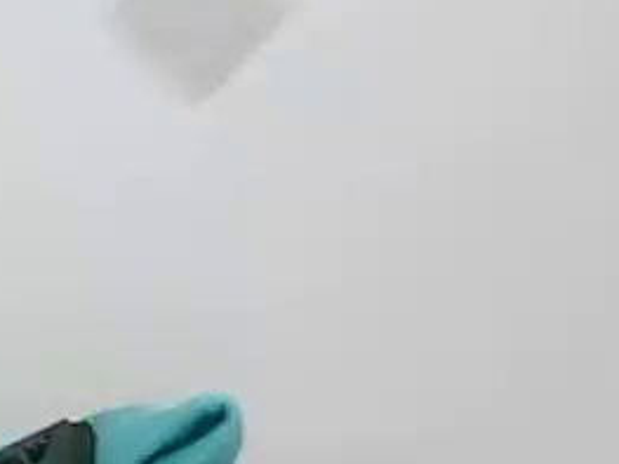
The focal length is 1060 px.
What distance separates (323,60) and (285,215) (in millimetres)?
70

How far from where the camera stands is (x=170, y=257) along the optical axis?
0.49 meters

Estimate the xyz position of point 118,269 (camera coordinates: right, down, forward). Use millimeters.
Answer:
(-89, 18, 491)

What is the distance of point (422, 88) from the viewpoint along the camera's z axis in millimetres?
471

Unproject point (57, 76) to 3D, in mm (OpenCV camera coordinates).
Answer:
(-112, -70, 466)

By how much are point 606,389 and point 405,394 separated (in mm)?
90

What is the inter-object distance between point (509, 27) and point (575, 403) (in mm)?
176

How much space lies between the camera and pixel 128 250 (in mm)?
488

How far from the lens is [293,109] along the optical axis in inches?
18.57

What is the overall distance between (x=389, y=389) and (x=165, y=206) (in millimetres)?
137

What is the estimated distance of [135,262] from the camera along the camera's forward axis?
0.49m

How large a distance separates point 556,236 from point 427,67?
94 mm

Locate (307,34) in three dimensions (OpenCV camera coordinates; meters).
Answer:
(-0.001, -0.085, 0.466)

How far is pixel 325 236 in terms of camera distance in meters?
0.48

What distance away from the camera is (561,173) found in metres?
0.47

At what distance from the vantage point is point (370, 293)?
0.49m

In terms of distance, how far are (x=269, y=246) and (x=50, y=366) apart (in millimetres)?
126

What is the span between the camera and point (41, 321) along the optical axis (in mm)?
501
